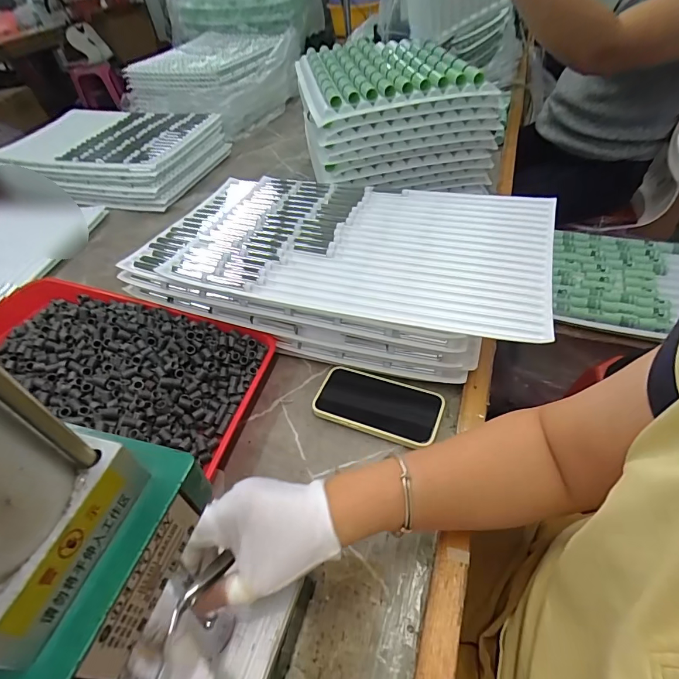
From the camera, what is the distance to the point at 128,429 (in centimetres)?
43.6

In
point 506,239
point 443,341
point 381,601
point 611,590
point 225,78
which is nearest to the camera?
point 611,590

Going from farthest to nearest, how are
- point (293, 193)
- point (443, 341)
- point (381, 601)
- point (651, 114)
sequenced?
point (651, 114) > point (293, 193) > point (443, 341) > point (381, 601)

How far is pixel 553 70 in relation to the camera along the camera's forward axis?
1.467m

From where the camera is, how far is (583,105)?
92.0 centimetres

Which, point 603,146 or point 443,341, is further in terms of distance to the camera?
point 603,146

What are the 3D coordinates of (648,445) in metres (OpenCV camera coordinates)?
(0.184, 0.063, 0.239)

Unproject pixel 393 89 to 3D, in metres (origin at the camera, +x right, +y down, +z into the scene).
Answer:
(0.085, -0.396, 0.640)

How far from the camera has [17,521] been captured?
130 mm

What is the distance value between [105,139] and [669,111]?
1.314m

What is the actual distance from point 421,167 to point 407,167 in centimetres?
2.7

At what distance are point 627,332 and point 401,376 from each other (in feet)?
1.840

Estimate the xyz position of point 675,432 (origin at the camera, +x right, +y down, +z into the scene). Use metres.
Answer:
(0.181, 0.050, 0.217)

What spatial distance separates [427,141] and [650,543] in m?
0.668

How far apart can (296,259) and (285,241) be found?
0.041 m

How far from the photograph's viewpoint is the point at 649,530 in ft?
0.654

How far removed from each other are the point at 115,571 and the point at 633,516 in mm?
246

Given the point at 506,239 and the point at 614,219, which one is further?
the point at 614,219

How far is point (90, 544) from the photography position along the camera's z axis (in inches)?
6.05

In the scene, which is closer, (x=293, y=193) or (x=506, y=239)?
(x=506, y=239)

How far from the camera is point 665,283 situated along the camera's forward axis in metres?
0.840

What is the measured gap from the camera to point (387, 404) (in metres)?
0.572

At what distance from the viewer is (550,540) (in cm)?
39.8
